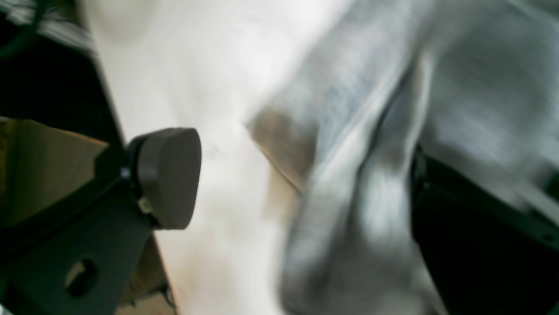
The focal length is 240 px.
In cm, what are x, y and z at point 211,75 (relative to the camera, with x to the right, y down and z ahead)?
(-5.9, -7.0, 20.6)

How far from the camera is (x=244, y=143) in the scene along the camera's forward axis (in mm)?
176

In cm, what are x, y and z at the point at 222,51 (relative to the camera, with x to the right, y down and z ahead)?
(-5.0, -9.1, 20.5)

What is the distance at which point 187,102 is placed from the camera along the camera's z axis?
0.696 ft

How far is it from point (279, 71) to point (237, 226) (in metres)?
0.115

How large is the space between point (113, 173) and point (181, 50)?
0.203 metres

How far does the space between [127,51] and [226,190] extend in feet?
0.729

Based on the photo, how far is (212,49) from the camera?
210 millimetres

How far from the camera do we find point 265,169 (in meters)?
0.162

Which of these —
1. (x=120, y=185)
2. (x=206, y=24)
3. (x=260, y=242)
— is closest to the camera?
(x=120, y=185)

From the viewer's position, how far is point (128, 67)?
0.873ft

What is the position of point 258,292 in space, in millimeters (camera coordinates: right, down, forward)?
(-13, 85, 150)

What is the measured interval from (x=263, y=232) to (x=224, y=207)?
0.036m

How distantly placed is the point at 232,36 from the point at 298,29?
0.201 feet

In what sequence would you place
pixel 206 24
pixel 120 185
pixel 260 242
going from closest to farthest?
pixel 120 185, pixel 260 242, pixel 206 24

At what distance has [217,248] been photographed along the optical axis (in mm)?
168

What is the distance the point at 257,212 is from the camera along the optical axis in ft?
0.529

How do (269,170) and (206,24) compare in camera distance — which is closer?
(269,170)

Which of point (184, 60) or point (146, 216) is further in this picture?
point (184, 60)

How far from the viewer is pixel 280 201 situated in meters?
0.155

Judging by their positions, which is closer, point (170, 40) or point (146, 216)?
point (146, 216)

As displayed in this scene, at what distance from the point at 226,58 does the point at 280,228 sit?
14.5cm

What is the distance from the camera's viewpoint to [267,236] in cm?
15.5
